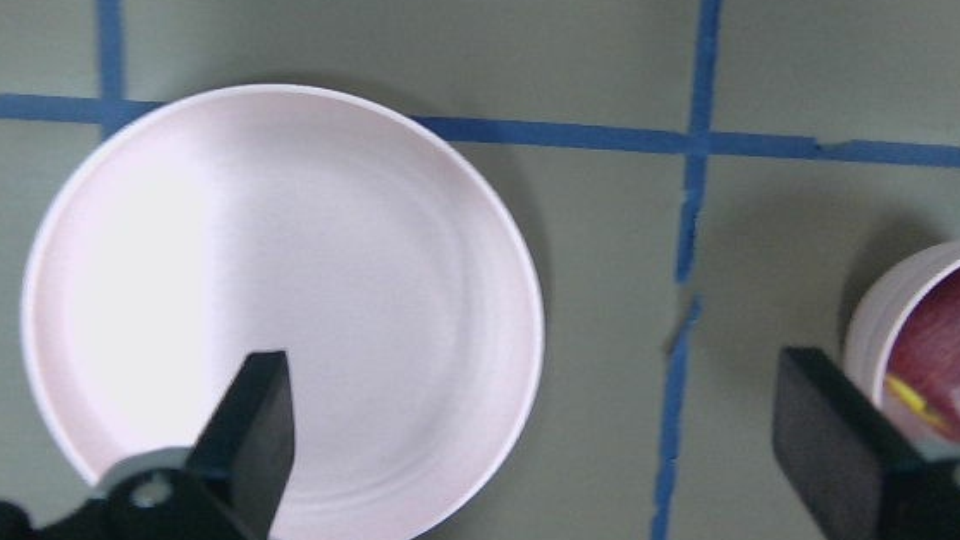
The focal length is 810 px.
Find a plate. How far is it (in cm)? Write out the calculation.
Location: (296, 219)
Edge pixels: (44, 220), (531, 406)
Apparent size = √((531 − 44)² + (406 − 220)²) = 521 px
Actual size ≈ 19.9 cm
Distance = focal length × actual size / apparent size = 810 × 19.9 / 521 = 30.9 cm
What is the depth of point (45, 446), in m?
0.339
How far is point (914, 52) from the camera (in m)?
0.351
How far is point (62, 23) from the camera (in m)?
0.309
